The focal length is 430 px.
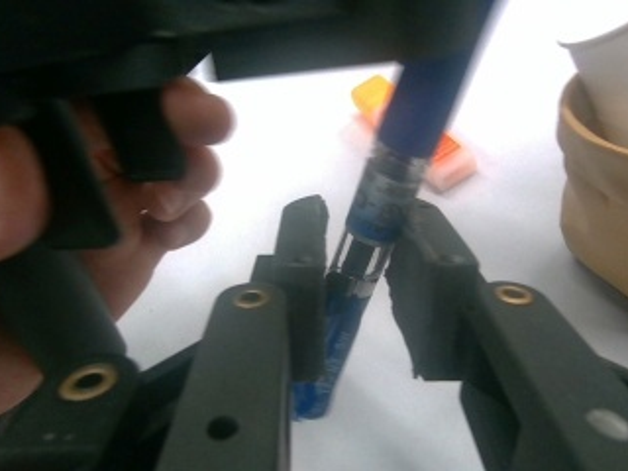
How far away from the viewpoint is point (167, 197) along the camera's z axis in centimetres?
12.8

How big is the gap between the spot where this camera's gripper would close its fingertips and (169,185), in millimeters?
59

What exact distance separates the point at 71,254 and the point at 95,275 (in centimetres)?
2.2

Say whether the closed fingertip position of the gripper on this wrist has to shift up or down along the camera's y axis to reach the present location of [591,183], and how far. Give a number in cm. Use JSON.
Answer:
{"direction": "up", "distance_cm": 2.1}

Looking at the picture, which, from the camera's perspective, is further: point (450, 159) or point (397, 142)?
point (450, 159)

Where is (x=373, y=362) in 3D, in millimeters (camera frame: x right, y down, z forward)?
(26, 54, 182)

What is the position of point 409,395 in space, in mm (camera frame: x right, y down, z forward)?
(38, 63, 167)

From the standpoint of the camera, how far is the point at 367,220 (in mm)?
89

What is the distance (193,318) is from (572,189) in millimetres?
203

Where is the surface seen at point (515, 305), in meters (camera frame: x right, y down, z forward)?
(0.032, 0.011, 0.066)

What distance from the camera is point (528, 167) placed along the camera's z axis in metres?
0.209

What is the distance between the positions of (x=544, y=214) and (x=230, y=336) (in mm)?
174

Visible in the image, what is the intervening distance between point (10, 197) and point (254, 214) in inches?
8.61

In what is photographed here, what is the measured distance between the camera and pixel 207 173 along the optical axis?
0.400 ft

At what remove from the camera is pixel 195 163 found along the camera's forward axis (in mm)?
118

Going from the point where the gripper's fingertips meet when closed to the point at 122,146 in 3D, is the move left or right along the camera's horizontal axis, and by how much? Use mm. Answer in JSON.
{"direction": "left", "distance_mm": 61}

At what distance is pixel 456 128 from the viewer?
0.251 metres

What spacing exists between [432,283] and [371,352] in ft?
0.391

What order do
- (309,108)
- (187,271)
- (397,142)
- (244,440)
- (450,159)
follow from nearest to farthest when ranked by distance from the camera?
1. (244,440)
2. (397,142)
3. (450,159)
4. (187,271)
5. (309,108)

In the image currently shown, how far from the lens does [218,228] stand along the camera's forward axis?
11.71 inches

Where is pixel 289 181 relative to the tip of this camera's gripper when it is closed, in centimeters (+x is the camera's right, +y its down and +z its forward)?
(-2.9, -4.4, 18.3)

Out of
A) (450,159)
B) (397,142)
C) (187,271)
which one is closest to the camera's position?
(397,142)

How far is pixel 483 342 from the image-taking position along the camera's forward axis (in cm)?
6.6

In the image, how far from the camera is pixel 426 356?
0.264ft

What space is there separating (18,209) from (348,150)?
0.232m

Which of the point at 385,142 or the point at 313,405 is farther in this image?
the point at 313,405

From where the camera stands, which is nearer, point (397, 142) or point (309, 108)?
point (397, 142)
